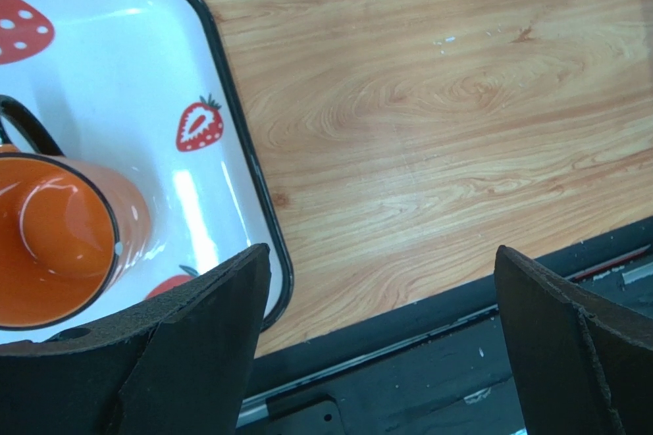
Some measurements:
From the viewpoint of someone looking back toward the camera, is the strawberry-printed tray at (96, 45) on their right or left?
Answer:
right
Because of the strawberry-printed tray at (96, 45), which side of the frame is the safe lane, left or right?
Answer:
right
